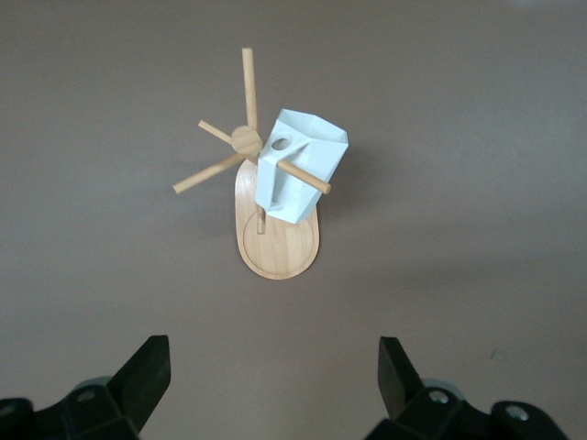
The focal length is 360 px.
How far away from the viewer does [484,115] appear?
587 mm

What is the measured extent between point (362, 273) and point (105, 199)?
460 mm

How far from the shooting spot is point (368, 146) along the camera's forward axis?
0.594 metres

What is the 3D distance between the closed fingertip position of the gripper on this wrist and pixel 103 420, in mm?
84

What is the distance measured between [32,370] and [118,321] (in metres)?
0.184

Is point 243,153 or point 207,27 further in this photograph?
point 207,27

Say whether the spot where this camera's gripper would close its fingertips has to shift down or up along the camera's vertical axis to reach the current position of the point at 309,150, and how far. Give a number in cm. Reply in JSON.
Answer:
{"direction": "up", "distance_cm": 13.2}

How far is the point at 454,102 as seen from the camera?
1.924 ft

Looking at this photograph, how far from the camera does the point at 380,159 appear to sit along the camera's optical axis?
595mm

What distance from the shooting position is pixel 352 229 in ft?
1.982

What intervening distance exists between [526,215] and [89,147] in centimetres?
75.2

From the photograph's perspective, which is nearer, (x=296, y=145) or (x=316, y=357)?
(x=296, y=145)

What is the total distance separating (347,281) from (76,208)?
48.3 cm

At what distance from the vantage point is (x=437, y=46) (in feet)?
1.904

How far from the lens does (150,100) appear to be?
0.594 metres

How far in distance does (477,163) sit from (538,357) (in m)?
0.354

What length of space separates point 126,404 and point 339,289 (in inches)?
20.32

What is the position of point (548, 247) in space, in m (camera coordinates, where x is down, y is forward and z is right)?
(0.041, 0.600, 0.430)

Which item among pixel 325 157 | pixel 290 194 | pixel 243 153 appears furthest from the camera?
pixel 290 194

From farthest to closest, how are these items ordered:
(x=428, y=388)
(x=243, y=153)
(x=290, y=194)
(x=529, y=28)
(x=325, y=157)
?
(x=529, y=28) → (x=290, y=194) → (x=325, y=157) → (x=243, y=153) → (x=428, y=388)

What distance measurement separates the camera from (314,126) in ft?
1.188

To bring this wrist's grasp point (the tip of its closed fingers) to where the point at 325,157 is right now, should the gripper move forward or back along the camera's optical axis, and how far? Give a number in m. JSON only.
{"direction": "forward", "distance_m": 0.182}

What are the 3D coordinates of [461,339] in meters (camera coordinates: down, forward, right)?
(0.201, 0.613, 0.287)

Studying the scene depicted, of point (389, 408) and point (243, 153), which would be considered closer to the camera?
point (389, 408)

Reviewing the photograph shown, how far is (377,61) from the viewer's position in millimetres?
584

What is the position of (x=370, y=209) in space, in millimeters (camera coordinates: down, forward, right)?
(-25, 601, 125)

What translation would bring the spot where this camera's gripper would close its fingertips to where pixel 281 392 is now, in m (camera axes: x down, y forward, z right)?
(0.237, 0.462, -0.017)
